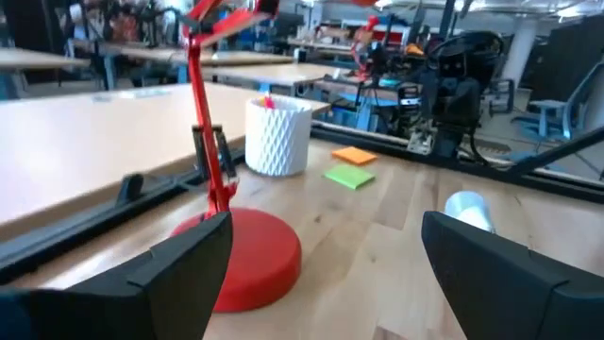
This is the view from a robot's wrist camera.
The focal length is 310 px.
Input: If you measured from the camera, would pixel x=319, y=249 or pixel x=289, y=247 be closer?
Output: Pixel x=289, y=247.
Input: what is distance of pixel x=163, y=50 to the camera
In centimeters, please.
Output: 301.9 cm.
Input: Along the viewing direction, how far away is pixel x=172, y=129? In centimeters, please.
Output: 83.9 cm.
Input: What is the distance between the camera and pixel x=159, y=191? In centimeters, please.
Output: 45.3 cm.
Input: I want the one farther from the camera, pixel x=106, y=57 or pixel x=394, y=234.
Output: Pixel x=106, y=57.
Input: Based on this photo, what's the distance between pixel x=159, y=191 and pixel x=106, y=57? In centimeters, please.
Output: 320.7 cm.
